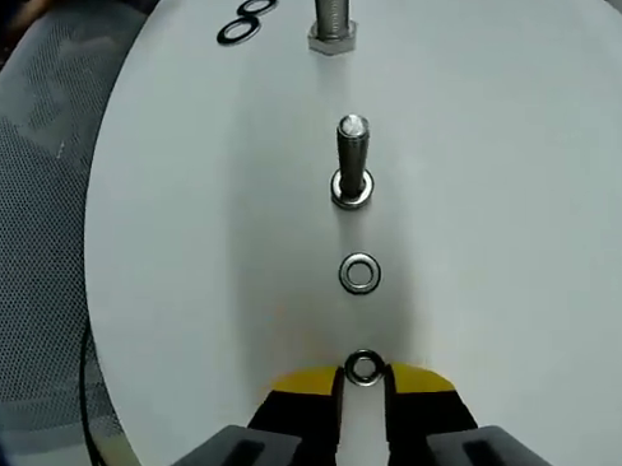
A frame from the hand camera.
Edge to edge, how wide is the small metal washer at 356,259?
Looks like 0.019 meters.
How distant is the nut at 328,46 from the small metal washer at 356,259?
Roughly 0.130 meters.
